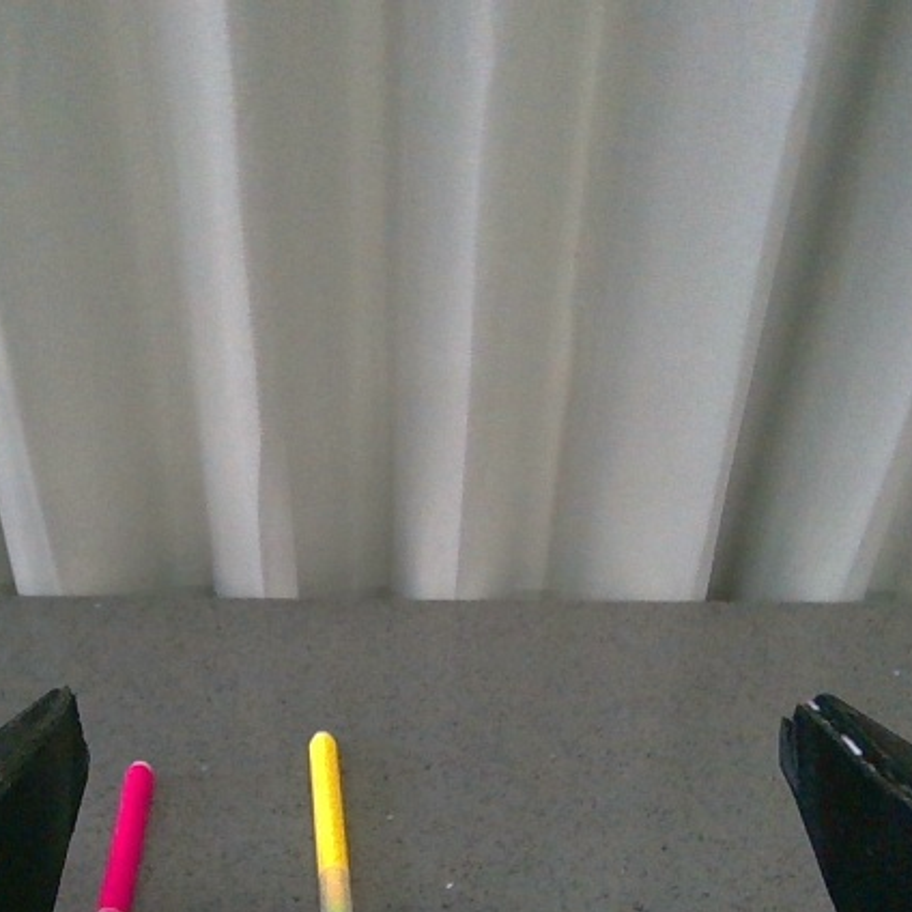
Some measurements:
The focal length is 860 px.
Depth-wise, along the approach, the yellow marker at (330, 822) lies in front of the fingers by 22.9 centimetres.
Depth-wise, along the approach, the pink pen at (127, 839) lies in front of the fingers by 21.9 centimetres.
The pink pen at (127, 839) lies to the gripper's left.
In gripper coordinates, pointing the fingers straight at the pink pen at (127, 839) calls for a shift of 12.2 centimetres left and 28.5 centimetres down.
